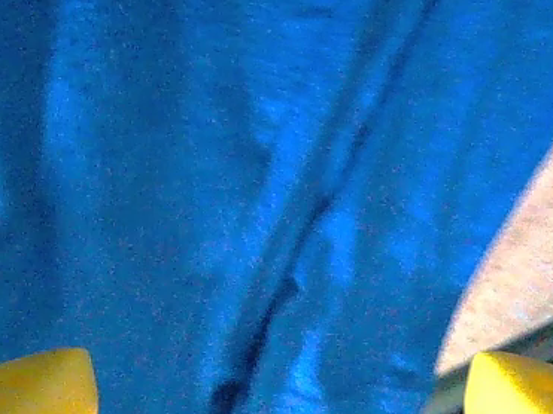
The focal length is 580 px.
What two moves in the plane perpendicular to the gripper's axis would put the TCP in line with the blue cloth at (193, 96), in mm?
left 18 mm and up 32 mm
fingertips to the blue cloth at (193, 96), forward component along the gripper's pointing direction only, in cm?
about 4 cm
